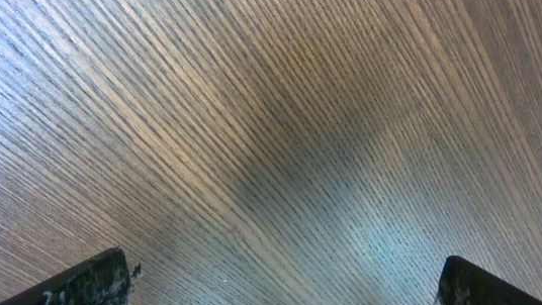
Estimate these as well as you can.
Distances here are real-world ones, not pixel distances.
Q: How far from the spot at pixel (429, 126) is the spot at pixel (330, 65)? Roughly is fine.
A: The Euclidean distance from the spot at pixel (330, 65) to the spot at pixel (429, 126) measures 5cm.
Q: The spot at pixel (330, 65) — depth? Roughly is fine.
A: The depth of the spot at pixel (330, 65) is 12cm.
Q: How far from the camera would you say the spot at pixel (429, 126) is? Roughly is fine.
A: The spot at pixel (429, 126) is at a depth of 14cm.
Q: How far is it from the spot at pixel (413, 68) over to the spot at pixel (313, 257)? Roughly is fine.
A: The estimated distance from the spot at pixel (313, 257) to the spot at pixel (413, 68) is 10cm.
Q: What's the length of the vector from the spot at pixel (92, 212) to the spot at pixel (291, 214)? Roughly is fine.
A: distance from the spot at pixel (92, 212) to the spot at pixel (291, 214) is roughly 8cm
Q: Identify whichever of the spot at pixel (313, 257) and the spot at pixel (90, 183) lies farther from the camera.
A: Of the spot at pixel (313, 257) and the spot at pixel (90, 183), the one with the larger depth is the spot at pixel (313, 257).
